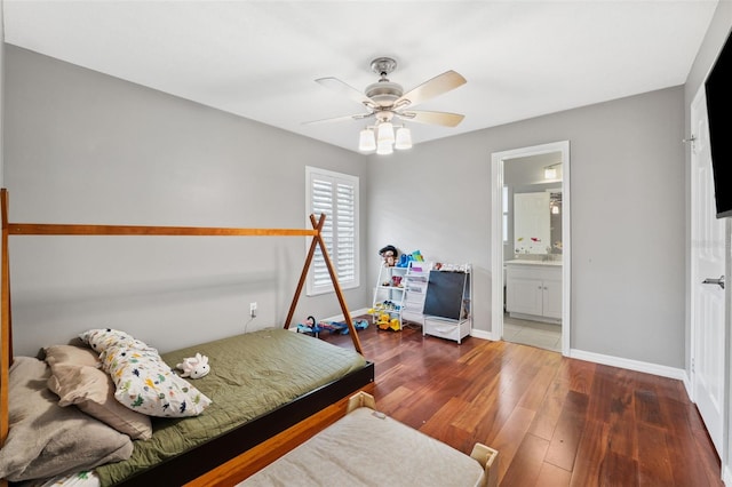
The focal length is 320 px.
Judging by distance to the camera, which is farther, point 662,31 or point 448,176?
point 448,176

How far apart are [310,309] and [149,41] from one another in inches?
123

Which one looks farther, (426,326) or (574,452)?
(426,326)

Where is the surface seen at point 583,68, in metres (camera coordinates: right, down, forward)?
(1.72, -1.39, 2.50)

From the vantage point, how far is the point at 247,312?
11.5 feet

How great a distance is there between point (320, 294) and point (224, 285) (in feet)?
4.40

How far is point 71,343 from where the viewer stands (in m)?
2.39

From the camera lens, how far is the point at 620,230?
10.1 ft

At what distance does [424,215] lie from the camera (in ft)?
14.8

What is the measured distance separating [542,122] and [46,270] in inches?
185

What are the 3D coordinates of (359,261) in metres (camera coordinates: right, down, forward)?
(-0.10, 0.28, 5.01)

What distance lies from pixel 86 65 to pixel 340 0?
6.96 ft

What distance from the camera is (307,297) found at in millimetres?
4141

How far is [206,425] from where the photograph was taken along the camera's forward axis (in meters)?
1.67

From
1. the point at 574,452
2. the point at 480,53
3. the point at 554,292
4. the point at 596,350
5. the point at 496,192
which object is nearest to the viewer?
the point at 574,452

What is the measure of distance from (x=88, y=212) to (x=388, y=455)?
2.81 m

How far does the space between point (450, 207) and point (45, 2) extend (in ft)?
12.9

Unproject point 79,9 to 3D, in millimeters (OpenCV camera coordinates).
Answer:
(-1679, -1371, 1854)

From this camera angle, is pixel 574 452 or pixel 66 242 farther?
pixel 66 242

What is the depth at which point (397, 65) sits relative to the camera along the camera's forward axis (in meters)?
2.41

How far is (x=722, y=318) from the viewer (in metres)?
1.82

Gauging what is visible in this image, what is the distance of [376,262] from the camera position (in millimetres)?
5078

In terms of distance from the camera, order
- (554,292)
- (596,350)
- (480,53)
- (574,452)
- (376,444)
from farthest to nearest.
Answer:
(554,292) → (596,350) → (480,53) → (574,452) → (376,444)
